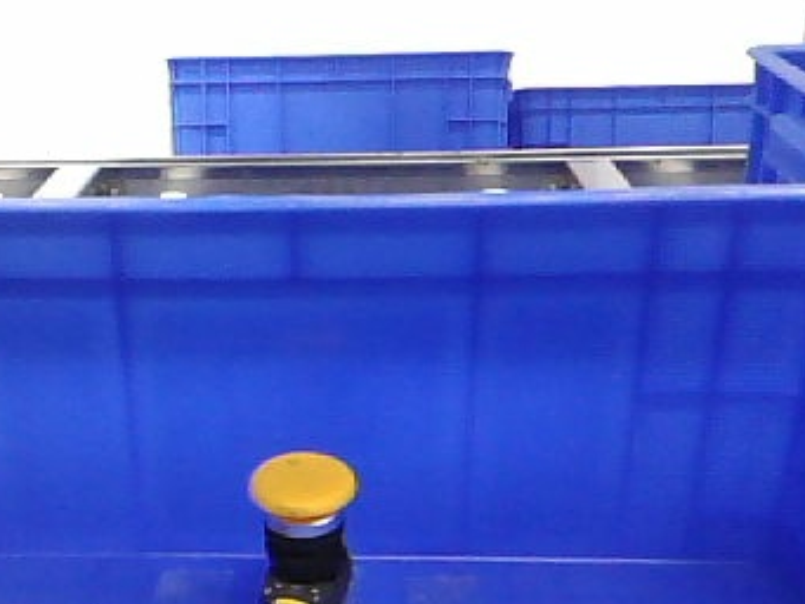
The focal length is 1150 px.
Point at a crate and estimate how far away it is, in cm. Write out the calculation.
Pixel: (383, 102)
Edge pixels: (174, 106), (506, 100)
Span in the image = sqrt((506 - 174)**2 + (106 - 100)**2) = 332 px
Real span ~ 37.1 cm
Distance from the camera = focal length * real span / span in the image = 1150 * 37.1 / 332 = 128.5 cm
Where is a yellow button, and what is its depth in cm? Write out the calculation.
Pixel: (300, 487)
Edge pixels: (251, 486), (357, 486)
Span in the image = 357 - 251 = 106 px
Real span ~ 3.7 cm
Distance from the camera = focal length * real span / span in the image = 1150 * 3.7 / 106 = 40.1 cm
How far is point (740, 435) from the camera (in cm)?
44.8
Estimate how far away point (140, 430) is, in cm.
47.0
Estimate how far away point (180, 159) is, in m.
1.05
